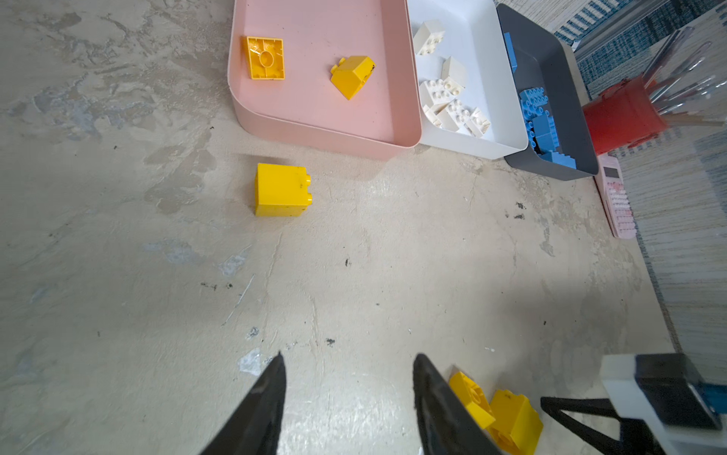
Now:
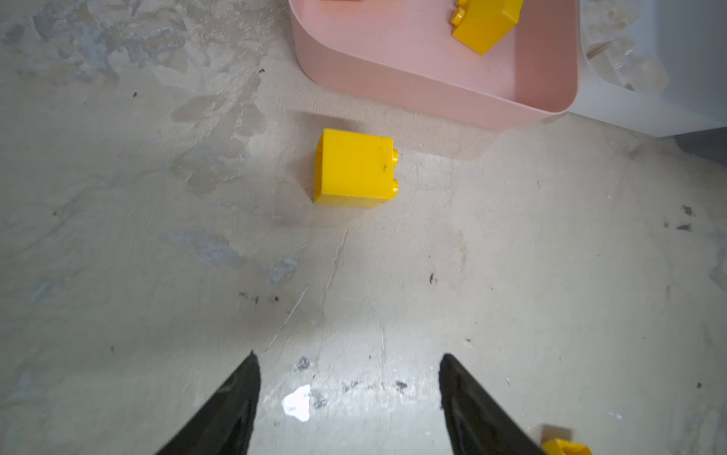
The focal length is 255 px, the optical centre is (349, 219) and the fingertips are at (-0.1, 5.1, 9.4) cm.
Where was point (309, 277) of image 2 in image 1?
[255, 268]
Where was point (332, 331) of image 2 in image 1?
[275, 305]
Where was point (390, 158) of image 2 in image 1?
[304, 180]
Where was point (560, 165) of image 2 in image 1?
[430, 180]
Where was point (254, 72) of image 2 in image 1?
[206, 129]
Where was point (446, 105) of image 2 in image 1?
[342, 145]
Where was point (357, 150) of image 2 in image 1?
[281, 176]
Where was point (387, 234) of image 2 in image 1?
[311, 234]
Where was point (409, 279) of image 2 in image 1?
[330, 264]
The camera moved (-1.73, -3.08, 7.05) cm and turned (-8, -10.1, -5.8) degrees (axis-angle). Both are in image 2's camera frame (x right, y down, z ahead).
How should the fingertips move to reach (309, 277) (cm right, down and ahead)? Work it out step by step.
Match in image 1: (255, 268)
Lens distortion: small
With the camera's turn undone = (255, 268) rotated by (8, 10.1, 5.8) degrees = (302, 223)
Parallax in y = 223 - 277 = -54 px
Pixels from centre = 223 - 219 = 4 px
Depth = (focal length · move down - pixels from centre · move ahead) / parallax = (255 · (-3.08) - 4 · 7.05) / (-54) = (-785.4 - 28.2) / (-54) = -813.6 / (-54) = 15.1 cm
Right of the camera ≈ -2.4 cm
Down from the camera ≈ 3.2 cm
From the fingertips = (right, down, depth) - fingertips = (-2.4, 3.2, 15.1) - (-0.1, 5.1, 9.4) = (-2.3, -1.9, 5.7) cm
If I closed now, would that point be between the fingertips? no
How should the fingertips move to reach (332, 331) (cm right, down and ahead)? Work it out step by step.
Match in image 1: (275, 305)
Lens distortion: small
With the camera's turn undone = (275, 305) rotated by (8, 10.1, 5.8) degrees = (318, 259)
Parallax in y = 259 - 331 = -72 px
Pixels from centre = 259 - 219 = 40 px
Depth = (focal length · move down - pixels from centre · move ahead) / parallax = (255 · (-3.08) - 40 · 7.05) / (-72) = (-785.4 - 282) / (-72) = -1067.4 / (-72) = 14.8 cm
Right of the camera ≈ -1.0 cm
Down from the camera ≈ 6.1 cm
From the fingertips = (right, down, depth) - fingertips = (-1.0, 6.1, 14.8) - (-0.1, 5.1, 9.4) = (-0.9, 1.0, 5.4) cm
If I closed now, would that point be between the fingertips? no
